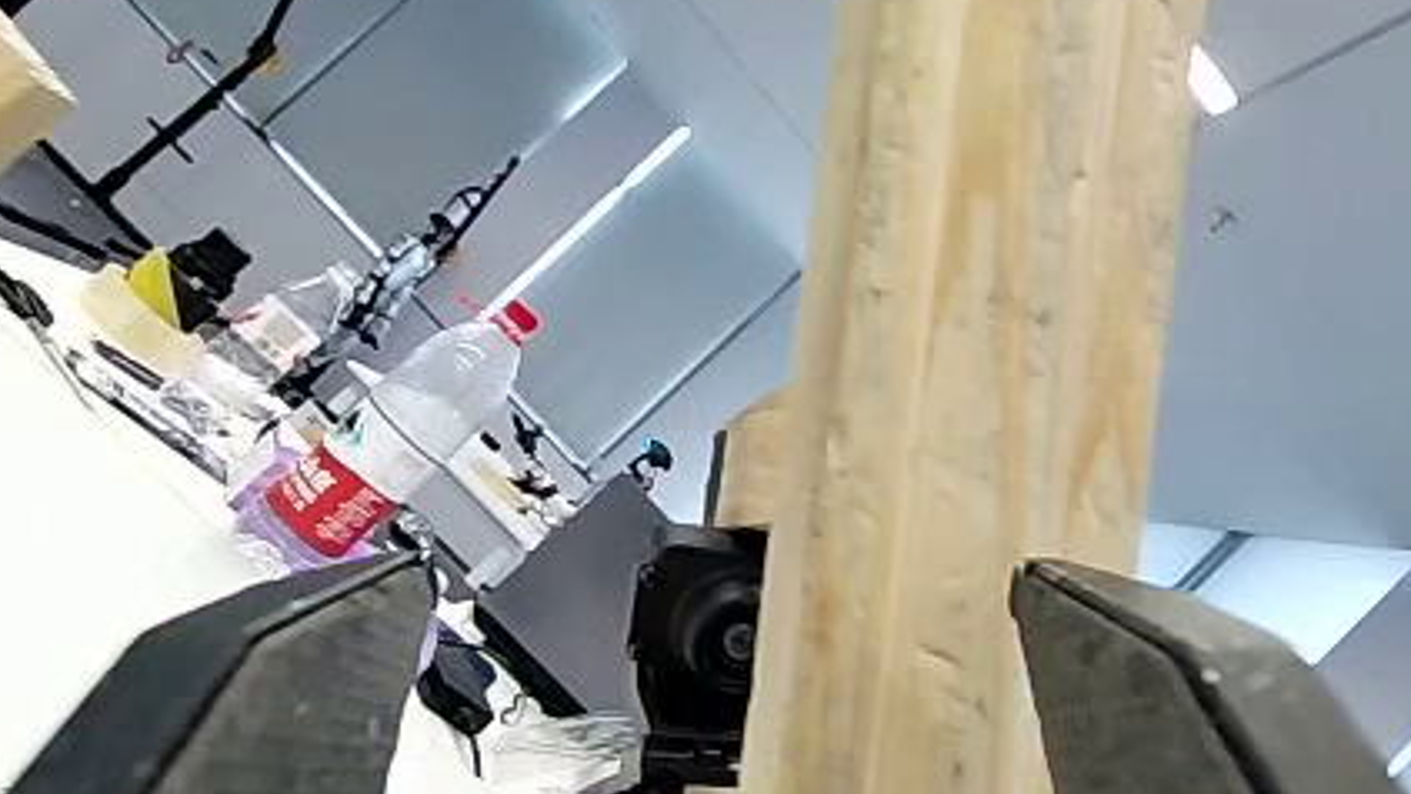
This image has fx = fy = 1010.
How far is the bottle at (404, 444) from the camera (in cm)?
82.8
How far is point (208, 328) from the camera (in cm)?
103.1
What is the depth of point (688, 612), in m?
0.21
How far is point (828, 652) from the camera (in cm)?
11.4
